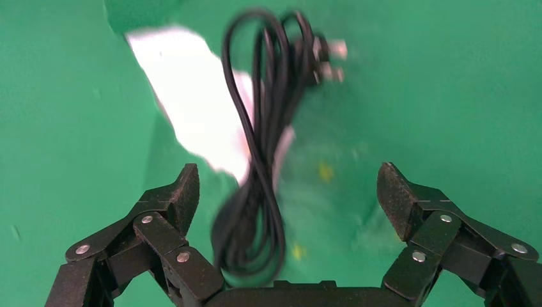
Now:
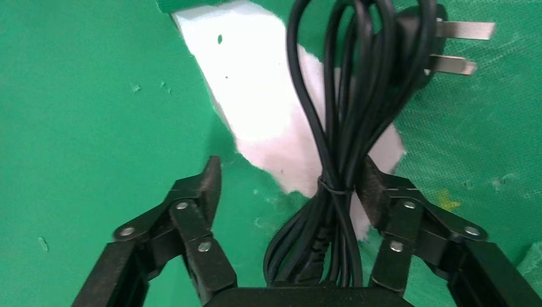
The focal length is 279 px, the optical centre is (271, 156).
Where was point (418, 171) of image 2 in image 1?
[303, 149]
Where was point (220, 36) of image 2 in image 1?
[161, 52]
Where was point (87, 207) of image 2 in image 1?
[55, 196]
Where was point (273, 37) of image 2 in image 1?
[200, 53]
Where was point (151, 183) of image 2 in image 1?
[110, 171]
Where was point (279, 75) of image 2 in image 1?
[204, 81]
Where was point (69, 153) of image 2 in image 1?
[40, 149]
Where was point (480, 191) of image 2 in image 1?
[348, 161]
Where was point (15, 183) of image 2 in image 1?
out of view
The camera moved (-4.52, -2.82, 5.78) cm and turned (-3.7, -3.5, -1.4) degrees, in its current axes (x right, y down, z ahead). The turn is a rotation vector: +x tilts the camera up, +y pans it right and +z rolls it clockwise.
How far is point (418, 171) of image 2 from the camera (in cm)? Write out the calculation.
Match in image 1: (303, 149)
Lens distortion: small
Corrected for the turn = (303, 149) rotated by (3.7, 3.5, 1.4) degrees = (321, 132)
Parallax in x = 321 − 418 = -97 px
Pixels from centre = 321 − 271 = 50 px
Depth = (focal length × move right − pixels from centre × move ahead) ÷ parallax = (279 × (-4.52) − 50 × 5.78) ÷ (-97) = (-1261.08 − 289) ÷ (-97) = -1550.08 ÷ (-97) = 16.0 cm
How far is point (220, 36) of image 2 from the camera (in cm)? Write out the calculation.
Match in image 1: (161, 52)
Lens distortion: small
Corrected for the turn = (161, 52) rotated by (3.7, 3.5, 1.4) degrees = (180, 31)
Parallax in x = 180 − 220 = -40 px
Pixels from centre = 180 − 271 = -91 px
Depth = (focal length × move right − pixels from centre × move ahead) ÷ parallax = (279 × (-4.52) − (-91) × 5.78) ÷ (-40) = (-1261.08 − (-525.98)) ÷ (-40) = -735.1 ÷ (-40) = 18.4 cm
